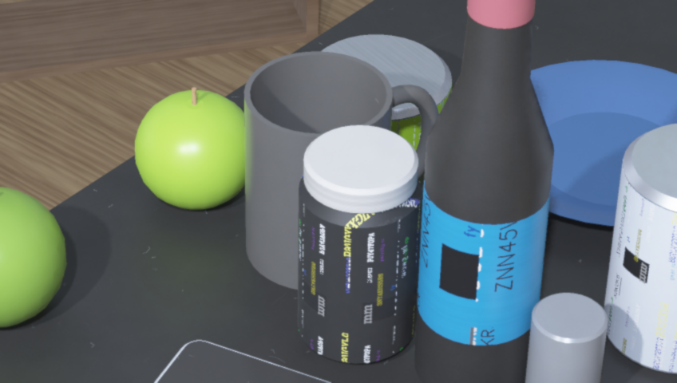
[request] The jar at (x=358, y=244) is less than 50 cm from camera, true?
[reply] No
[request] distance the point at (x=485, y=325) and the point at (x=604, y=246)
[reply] 15.6 cm
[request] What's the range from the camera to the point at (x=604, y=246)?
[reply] 114.6 cm
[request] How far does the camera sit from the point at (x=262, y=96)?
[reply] 110.4 cm
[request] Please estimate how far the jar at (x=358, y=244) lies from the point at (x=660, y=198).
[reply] 14.6 cm
